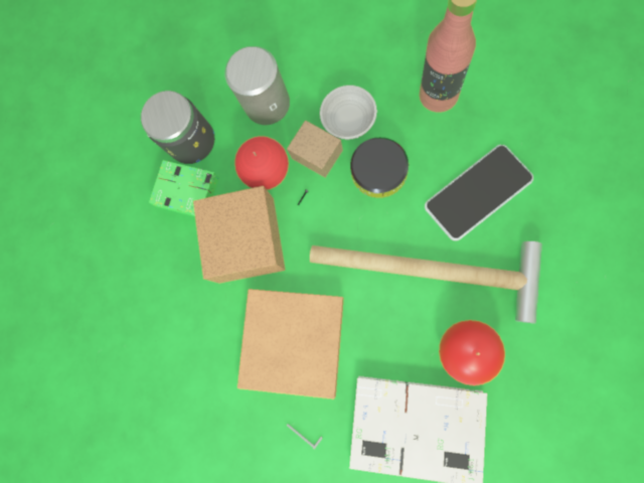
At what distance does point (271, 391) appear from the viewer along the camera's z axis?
682mm

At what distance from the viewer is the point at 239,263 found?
67.6 cm

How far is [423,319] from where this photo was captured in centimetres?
70.2

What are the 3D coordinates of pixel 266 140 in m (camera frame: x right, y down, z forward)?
(-0.080, -0.145, 0.709)

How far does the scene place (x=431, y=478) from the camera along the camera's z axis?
2.101 ft

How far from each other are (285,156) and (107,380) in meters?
0.428

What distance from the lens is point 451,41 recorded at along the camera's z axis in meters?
0.589

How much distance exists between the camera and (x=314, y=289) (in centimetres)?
72.8

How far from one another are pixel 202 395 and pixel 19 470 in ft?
0.977

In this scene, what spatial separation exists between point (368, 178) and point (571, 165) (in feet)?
0.967

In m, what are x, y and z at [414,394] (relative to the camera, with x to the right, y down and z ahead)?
(0.123, 0.206, 0.661)

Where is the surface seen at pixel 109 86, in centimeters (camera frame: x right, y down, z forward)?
(-35.7, -26.1, 82.7)

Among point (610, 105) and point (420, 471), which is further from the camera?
point (610, 105)

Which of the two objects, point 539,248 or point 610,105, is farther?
point 610,105

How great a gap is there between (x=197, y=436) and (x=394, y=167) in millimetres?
480

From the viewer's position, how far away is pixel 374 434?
65.8 cm

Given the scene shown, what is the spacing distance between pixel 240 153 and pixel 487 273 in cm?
38.4

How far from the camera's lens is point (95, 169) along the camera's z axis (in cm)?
80.3

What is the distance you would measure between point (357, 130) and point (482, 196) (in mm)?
211

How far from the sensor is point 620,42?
2.424 ft
